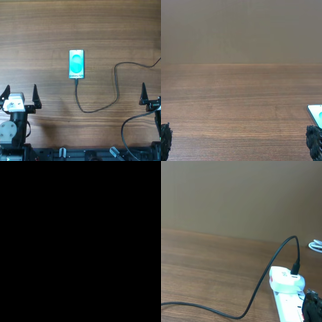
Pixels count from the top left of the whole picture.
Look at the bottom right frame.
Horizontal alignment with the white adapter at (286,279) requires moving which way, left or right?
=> Right.
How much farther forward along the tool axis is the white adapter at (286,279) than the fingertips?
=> About 20.1 cm.
